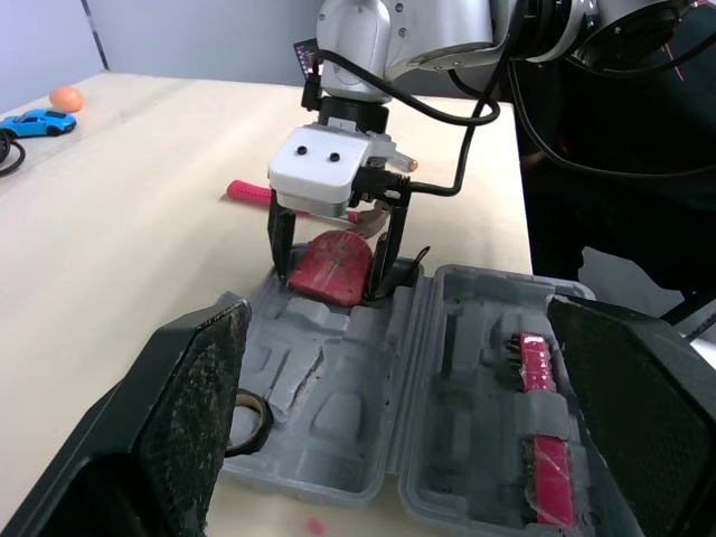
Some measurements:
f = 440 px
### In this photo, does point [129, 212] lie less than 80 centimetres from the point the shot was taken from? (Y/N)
Y.

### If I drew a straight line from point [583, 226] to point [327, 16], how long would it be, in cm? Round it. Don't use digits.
Seventy-seven centimetres.

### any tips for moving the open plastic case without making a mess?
take out or secure the loose pieces first, then close both halves and keep it level as you lift it.

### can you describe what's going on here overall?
a white and silver robot arm is reaching down to a red object at the back of an open grey plastic case on a light tabletop. there are a few other things around, like a tool with a red handle and a small toy car. two dark gripper fingers show up in the foreground.

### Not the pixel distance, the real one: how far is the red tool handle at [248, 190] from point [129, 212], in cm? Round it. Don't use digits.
Thirteen centimetres.

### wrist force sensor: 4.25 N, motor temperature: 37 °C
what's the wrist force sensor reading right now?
the wrist force sensor reads 4.25 N.

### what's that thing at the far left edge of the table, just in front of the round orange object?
it's a blue toy car.

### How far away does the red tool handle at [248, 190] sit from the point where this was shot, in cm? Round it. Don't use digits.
Forty-six centimetres.

